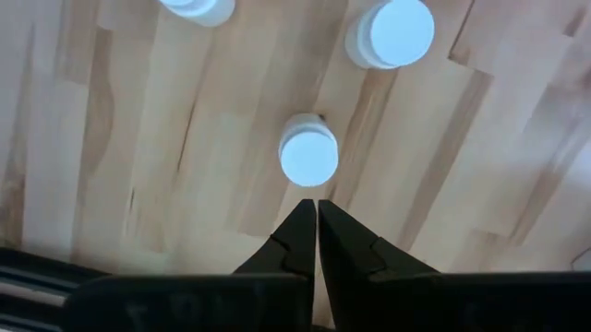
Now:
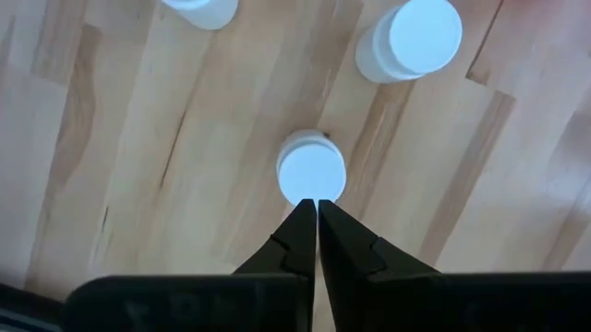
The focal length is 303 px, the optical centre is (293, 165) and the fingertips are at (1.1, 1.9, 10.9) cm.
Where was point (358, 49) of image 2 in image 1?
[347, 39]
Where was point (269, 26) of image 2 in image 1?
[264, 20]
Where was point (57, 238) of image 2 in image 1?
[92, 219]
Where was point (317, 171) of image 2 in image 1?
[313, 155]
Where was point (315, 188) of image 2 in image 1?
[312, 169]
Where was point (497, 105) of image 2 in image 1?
[476, 82]
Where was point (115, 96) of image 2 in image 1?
[131, 92]
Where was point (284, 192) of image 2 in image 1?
[286, 172]
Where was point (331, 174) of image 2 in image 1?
[325, 157]
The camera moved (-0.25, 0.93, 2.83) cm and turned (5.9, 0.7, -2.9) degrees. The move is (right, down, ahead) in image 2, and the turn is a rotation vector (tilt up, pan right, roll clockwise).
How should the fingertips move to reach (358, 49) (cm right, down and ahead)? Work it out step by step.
Match in image 1: (347, 39)
Lens distortion: small
Without the rotation = (347, 39) rotated by (-5.9, -0.7, 2.9) degrees = (347, 77)
Disparity in y = 77 - 49 = 28 px
Pixels from centre = 77 - 165 = -88 px
Depth = (focal length * move down - pixels from centre * move ahead) / disparity = (303 * 0.93 - (-88) * 2.83) / 28 = (281.79 - (-249.04)) / 28 = 530.83 / 28 = 19.0 cm
Right of the camera = (x - centre x) * depth / focal length = (358 - 293) * 19.0 / 303 = 4.1 cm
Down from the camera = (y - centre y) * depth / focal length = (49 - 165) * 19.0 / 303 = -7.3 cm
Offset = (right, down, depth) - fingertips = (4.1, -7.3, 19.0) - (1.1, 1.9, 10.9) = (3.0, -9.2, 8.1) cm
Between the fingers? no
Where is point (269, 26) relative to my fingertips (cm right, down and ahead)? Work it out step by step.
Match in image 1: (264, 20)
Lens distortion: small
Without the rotation = (264, 20) rotated by (-5.9, -0.7, 2.9) degrees = (268, 55)
Disparity in y = 55 - 26 = 29 px
Pixels from centre = 55 - 165 = -110 px
Depth = (focal length * move down - pixels from centre * move ahead) / disparity = (303 * 0.93 - (-110) * 2.83) / 29 = (281.79 - (-311.3)) / 29 = 593.09 / 29 = 20.5 cm
Right of the camera = (x - centre x) * depth / focal length = (269 - 293) * 20.5 / 303 = -1.6 cm
Down from the camera = (y - centre y) * depth / focal length = (26 - 165) * 20.5 / 303 = -9.4 cm
Offset = (right, down, depth) - fingertips = (-1.6, -9.4, 20.5) - (1.1, 1.9, 10.9) = (-2.7, -11.3, 9.6) cm
Between the fingers? no
